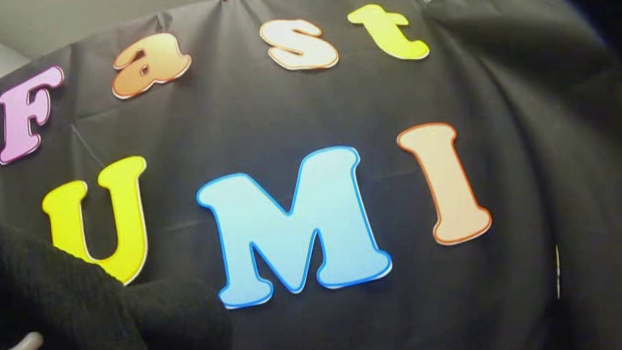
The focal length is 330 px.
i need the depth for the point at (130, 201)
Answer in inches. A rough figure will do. 23 in
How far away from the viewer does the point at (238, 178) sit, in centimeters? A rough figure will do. 62 cm
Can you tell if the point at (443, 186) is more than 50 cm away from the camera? yes
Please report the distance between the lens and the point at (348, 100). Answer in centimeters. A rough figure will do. 74 cm
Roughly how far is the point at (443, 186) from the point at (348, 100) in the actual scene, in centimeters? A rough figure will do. 30 cm
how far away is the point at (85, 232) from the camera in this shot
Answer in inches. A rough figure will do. 21 in
